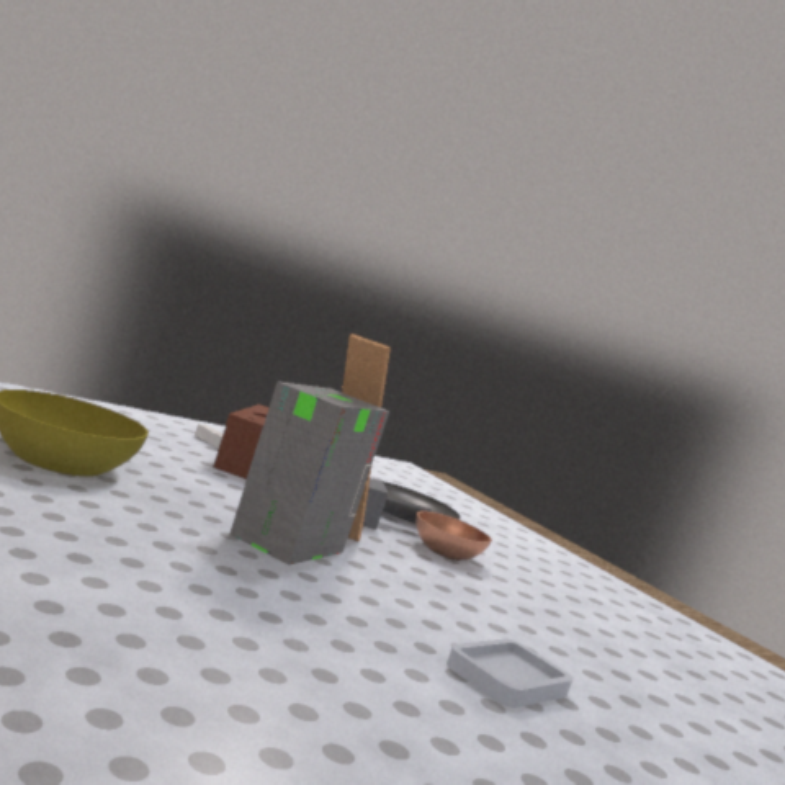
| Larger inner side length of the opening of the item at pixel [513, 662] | 80mm |
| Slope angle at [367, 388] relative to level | 70 deg |
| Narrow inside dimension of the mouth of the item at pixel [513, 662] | 55mm |
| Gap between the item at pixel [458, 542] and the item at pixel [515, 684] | 227mm |
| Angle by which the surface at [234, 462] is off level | 90 deg |
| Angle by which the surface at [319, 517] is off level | 90 deg |
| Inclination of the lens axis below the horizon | 5 deg |
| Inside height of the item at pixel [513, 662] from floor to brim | 8mm |
